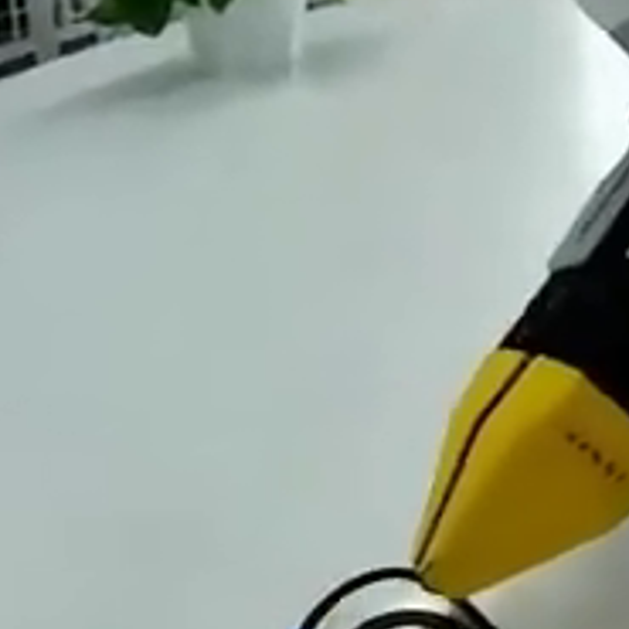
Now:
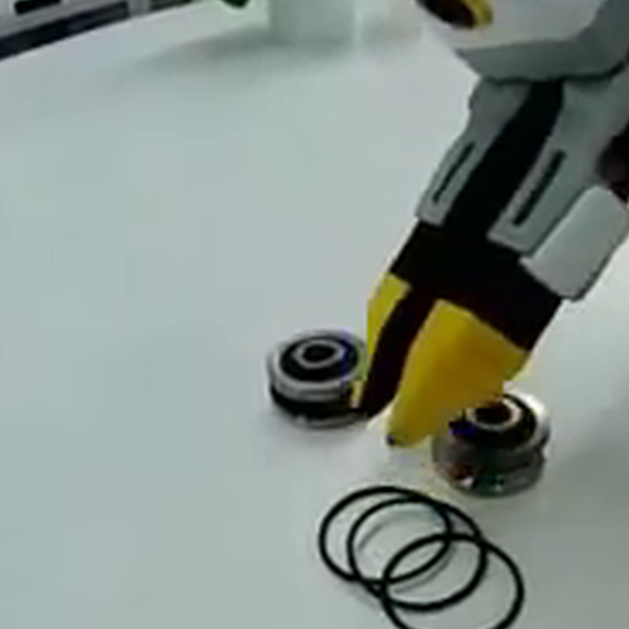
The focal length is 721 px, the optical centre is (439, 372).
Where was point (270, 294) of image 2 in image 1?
[263, 471]
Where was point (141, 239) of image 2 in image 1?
[41, 373]
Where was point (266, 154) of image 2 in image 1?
[212, 217]
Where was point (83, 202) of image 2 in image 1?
out of view
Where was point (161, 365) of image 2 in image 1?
out of view
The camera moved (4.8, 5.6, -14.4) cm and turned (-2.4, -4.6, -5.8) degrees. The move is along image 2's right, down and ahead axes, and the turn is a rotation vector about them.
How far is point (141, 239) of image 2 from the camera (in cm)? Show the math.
In image 1: (41, 373)
Lens distortion: too large to triangulate
Depth by eye ≈ 40.6 cm
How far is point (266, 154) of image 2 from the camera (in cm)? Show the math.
In image 1: (212, 217)
Lens distortion: too large to triangulate
Depth by eye ≈ 51.8 cm
